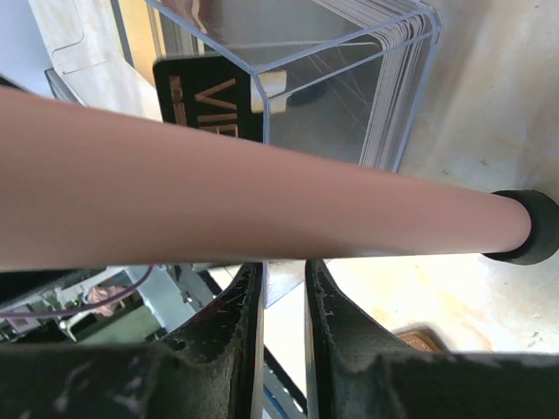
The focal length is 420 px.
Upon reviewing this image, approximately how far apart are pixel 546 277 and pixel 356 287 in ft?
0.341

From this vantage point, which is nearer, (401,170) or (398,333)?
(401,170)

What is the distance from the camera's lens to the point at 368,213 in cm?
6.3

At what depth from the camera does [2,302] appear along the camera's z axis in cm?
12.0

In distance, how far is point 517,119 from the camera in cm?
10.7

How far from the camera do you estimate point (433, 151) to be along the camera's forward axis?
0.135 m

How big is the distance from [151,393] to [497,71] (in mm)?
111

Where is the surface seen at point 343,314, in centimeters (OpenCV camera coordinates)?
(1.4, 2.3, 9.1)

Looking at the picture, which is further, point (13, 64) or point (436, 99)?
point (13, 64)

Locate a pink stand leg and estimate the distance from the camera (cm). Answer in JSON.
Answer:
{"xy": [179, 191], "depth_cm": 4.6}

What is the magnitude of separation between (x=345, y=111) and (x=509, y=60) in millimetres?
43

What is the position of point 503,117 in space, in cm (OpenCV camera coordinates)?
(6.1, -2.5, 11.0)

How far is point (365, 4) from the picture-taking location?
0.380 feet

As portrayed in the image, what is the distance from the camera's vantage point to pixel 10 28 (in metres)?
0.616

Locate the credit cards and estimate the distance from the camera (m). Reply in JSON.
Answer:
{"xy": [394, 84], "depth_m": 0.119}

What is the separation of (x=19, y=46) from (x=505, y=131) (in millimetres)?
731

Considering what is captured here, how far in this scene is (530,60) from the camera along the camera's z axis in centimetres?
9.8

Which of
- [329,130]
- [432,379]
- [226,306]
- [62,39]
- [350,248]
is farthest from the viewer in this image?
[62,39]

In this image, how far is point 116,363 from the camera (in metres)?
0.033
